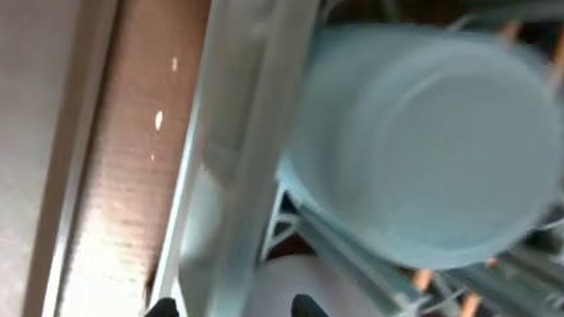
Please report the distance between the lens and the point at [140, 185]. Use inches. 7 in
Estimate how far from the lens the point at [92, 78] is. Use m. 0.17 m
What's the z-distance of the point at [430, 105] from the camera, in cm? 10 cm
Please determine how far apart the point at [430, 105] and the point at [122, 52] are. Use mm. 125 mm
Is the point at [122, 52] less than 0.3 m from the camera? yes
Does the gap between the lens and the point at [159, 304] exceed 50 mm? yes
